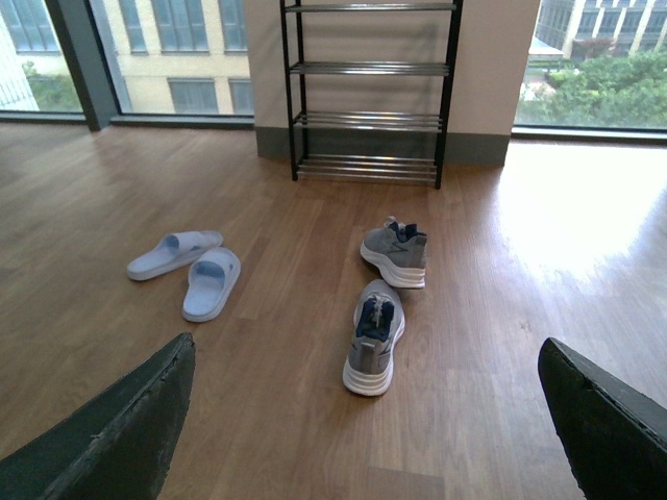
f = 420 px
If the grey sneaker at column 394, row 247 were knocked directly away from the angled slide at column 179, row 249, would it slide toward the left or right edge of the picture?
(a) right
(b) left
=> a
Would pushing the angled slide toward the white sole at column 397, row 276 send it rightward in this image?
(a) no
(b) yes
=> b
